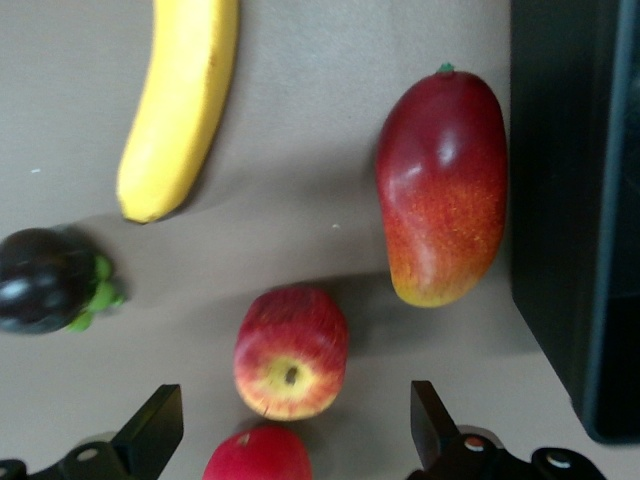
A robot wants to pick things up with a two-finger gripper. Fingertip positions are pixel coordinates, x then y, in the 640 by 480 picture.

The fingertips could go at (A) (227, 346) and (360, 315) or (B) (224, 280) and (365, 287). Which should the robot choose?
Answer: A

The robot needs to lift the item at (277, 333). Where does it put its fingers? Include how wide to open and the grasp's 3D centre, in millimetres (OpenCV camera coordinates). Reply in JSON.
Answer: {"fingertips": [[224, 328], [362, 357]], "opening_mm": 84, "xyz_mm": [-17, 59, 231]}

